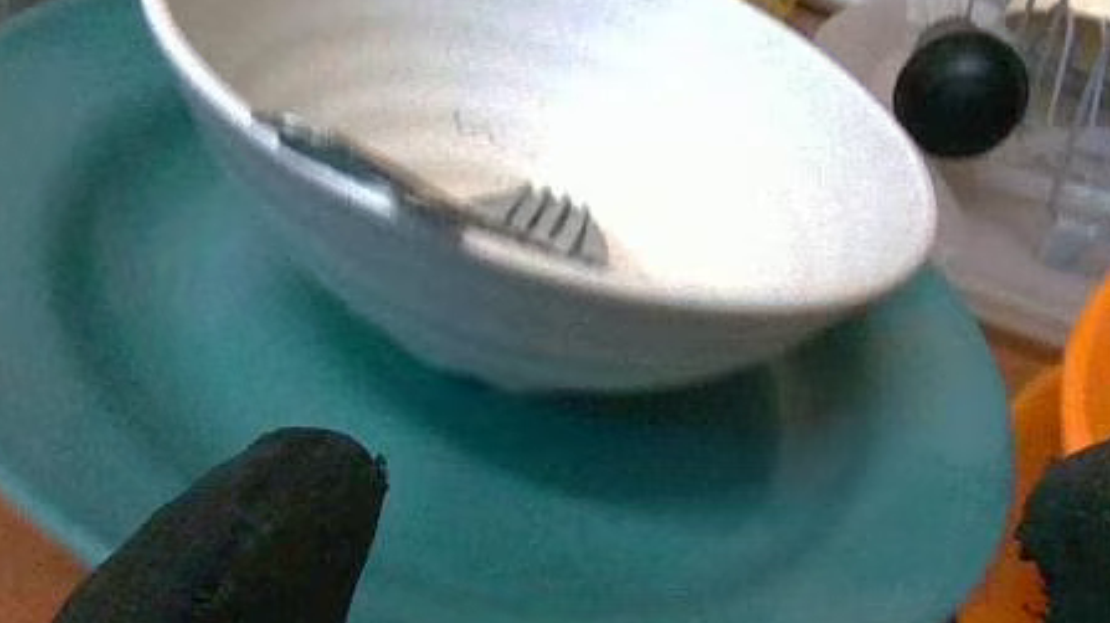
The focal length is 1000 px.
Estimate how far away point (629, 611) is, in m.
0.168
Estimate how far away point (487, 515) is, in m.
0.188
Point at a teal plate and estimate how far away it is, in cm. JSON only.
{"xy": [718, 552], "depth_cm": 19.0}
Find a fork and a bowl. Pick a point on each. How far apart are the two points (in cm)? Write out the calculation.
Fork: at (537, 217), depth: about 25.3 cm
Bowl: at (492, 43), depth: about 26.2 cm
Offset across the image: about 4.9 cm
Depth offset = 26.2 - 25.3 = 0.9 cm
Straight-line distance = sqrt(offset across the image^2 + depth offset^2) = sqrt(4.9^2 + 0.9^2) = 5.0 cm
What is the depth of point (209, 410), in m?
0.184
